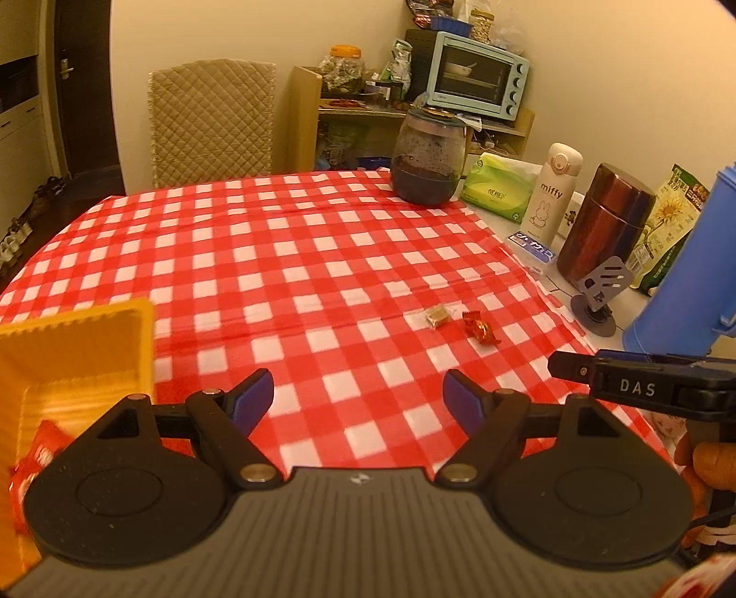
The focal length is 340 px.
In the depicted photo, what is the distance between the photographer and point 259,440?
0.251 metres

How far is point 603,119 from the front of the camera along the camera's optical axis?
2.735 ft

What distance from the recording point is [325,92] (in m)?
1.063

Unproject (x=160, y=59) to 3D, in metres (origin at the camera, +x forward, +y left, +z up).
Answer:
(0.906, 0.742, 0.869)

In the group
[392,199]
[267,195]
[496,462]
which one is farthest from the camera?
[392,199]

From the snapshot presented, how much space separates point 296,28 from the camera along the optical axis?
1013mm

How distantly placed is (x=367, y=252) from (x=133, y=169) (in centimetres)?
124.6

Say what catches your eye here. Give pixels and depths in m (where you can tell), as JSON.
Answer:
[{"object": "red snack pack", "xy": [32, 465]}, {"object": "yellow basket", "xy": [87, 340], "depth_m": 0.238}]

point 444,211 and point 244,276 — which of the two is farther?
point 444,211

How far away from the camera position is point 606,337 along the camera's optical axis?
1.309 ft

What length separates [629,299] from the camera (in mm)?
480

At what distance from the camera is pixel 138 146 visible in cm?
108.9

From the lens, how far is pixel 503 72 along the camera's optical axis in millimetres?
1078

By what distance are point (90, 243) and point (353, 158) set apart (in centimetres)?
119.9

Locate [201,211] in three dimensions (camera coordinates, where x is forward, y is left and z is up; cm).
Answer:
(49.9, 25.2, 12.6)

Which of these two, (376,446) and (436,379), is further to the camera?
(436,379)

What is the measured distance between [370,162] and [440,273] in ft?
3.615

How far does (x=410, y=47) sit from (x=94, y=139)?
2740mm
